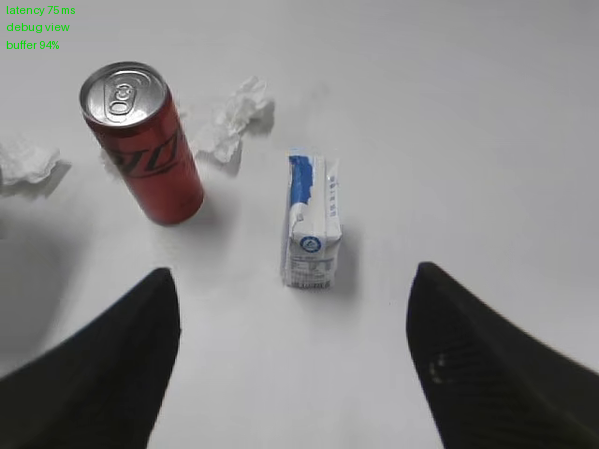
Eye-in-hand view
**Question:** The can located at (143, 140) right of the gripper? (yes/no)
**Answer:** no

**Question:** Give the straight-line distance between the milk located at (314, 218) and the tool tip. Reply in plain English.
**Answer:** Around 6.6 inches to the milk located at (314, 218).

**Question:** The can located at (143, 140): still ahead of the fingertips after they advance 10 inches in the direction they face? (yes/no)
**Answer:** no

